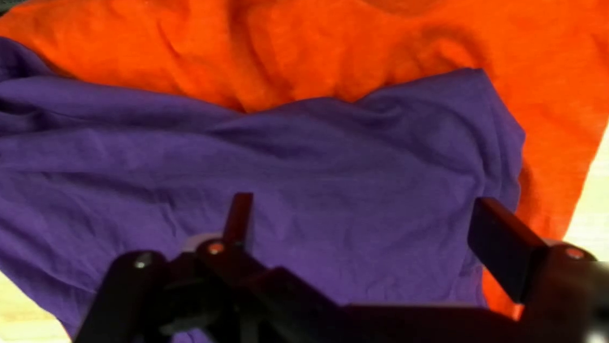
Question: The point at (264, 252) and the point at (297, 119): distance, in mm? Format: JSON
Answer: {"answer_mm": 100}

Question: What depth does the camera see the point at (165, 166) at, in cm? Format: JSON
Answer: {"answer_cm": 24.2}

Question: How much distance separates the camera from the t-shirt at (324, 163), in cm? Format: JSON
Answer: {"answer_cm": 23.5}

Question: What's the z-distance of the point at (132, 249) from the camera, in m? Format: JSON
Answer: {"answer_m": 0.273}

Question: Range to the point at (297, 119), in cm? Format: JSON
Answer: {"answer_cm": 22.4}

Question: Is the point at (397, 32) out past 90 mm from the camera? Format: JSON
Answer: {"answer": true}

